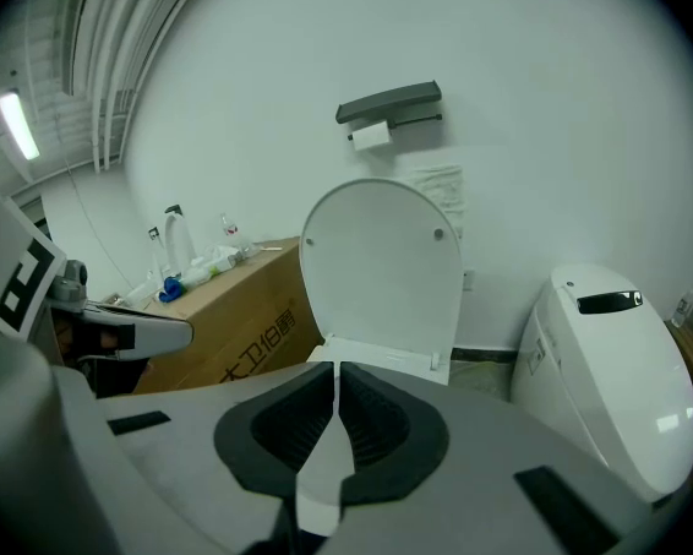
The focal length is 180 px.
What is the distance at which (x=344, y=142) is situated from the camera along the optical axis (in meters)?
0.53

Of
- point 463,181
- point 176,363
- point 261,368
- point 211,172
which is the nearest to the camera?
point 463,181

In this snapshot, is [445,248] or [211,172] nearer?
[445,248]

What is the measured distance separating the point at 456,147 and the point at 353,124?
1.041 feet

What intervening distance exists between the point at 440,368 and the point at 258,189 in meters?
0.94

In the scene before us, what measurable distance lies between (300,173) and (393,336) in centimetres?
64.6

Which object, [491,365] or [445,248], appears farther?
[491,365]

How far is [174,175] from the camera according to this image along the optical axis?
0.99m

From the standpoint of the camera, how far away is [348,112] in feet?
1.34

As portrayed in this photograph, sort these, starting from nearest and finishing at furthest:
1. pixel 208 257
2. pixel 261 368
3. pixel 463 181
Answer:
pixel 463 181, pixel 261 368, pixel 208 257

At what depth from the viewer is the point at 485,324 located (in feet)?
2.17

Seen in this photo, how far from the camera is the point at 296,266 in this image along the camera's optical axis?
2.297ft

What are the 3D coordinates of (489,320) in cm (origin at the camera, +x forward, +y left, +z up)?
(64.5, -57.6, -17.5)

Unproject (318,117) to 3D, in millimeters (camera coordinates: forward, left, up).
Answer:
(498, 86, 538)

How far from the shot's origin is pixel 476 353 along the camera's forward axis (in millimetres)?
743

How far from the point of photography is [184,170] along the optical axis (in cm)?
91.3

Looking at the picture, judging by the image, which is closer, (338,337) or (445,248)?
(445,248)

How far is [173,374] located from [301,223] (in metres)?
0.68

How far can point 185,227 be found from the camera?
0.81m

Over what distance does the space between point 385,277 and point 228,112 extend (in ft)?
3.28

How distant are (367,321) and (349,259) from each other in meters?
0.16

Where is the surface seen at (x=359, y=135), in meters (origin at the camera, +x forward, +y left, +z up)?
(0.446, -0.041, 0.401)

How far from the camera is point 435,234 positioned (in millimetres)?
301
